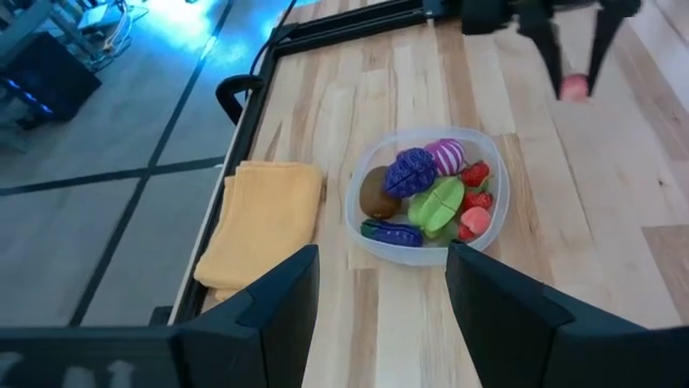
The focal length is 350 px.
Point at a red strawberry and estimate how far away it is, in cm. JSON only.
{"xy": [477, 171], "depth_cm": 39.1}
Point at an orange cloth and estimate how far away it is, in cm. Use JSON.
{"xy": [271, 195], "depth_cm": 47.0}
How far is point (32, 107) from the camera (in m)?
2.778
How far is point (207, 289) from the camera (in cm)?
44.9
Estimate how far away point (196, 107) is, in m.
2.347
